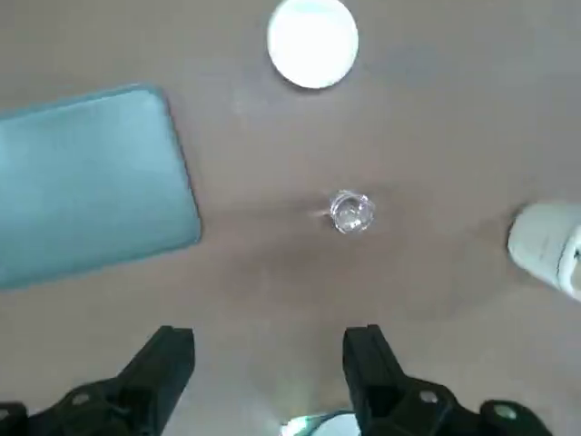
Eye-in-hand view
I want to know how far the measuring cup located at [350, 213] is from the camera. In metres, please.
0.577 metres
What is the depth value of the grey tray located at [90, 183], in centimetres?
52.2 centimetres
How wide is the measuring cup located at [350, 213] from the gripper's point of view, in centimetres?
7.2 centimetres
